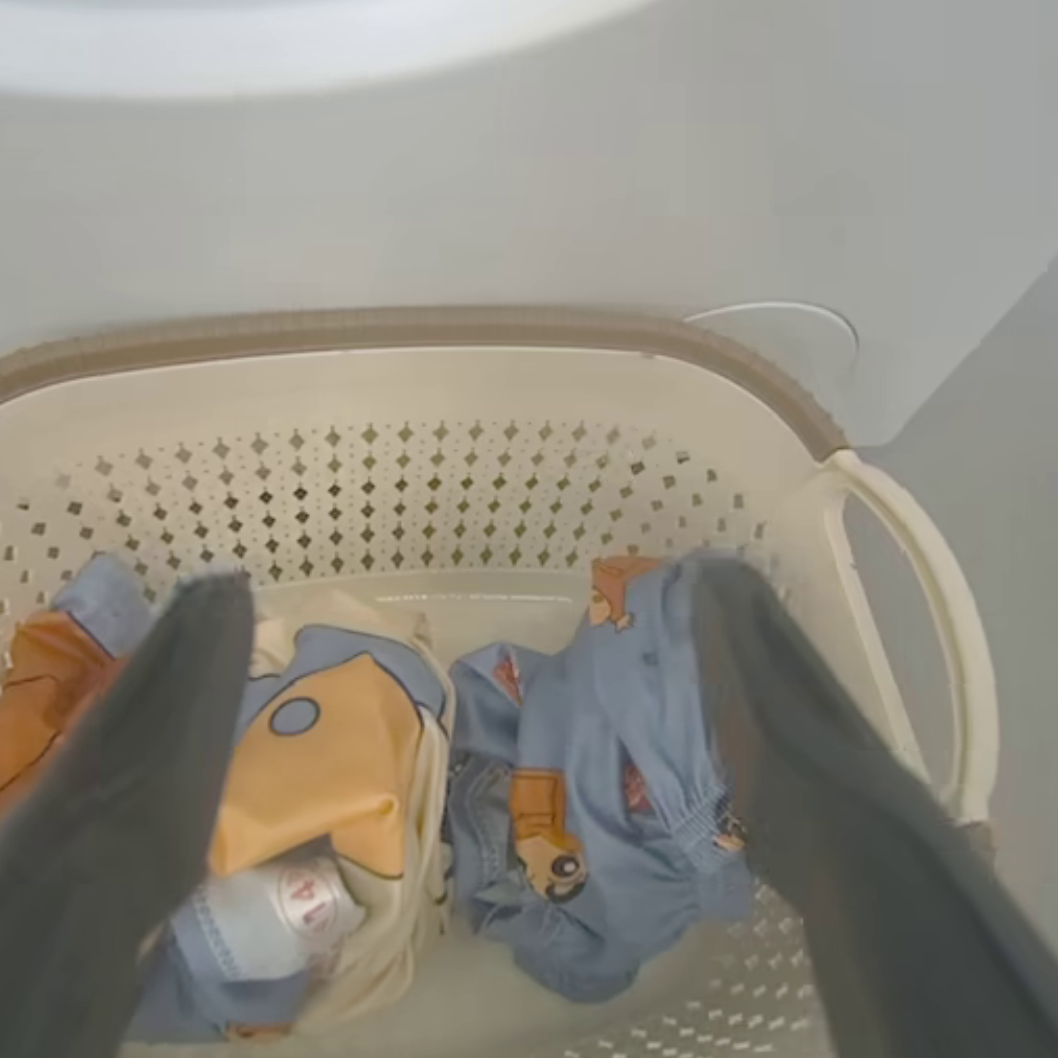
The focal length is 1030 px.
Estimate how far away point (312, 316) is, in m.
0.32
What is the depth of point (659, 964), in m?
0.35
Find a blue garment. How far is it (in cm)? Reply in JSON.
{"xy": [590, 816], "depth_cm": 29.9}
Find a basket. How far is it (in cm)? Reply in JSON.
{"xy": [404, 456], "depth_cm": 37.2}
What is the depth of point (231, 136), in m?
0.25
